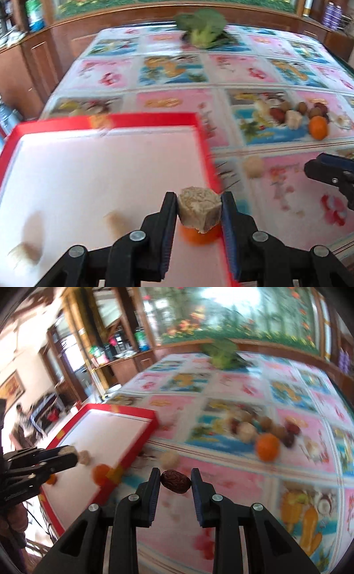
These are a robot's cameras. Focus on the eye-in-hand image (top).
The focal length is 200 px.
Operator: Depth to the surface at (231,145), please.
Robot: The depth is 23.8 cm.
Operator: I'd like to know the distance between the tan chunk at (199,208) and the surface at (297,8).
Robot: Roughly 161.2 cm in a straight line.
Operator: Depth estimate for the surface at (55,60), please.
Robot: Its depth is about 113.0 cm.
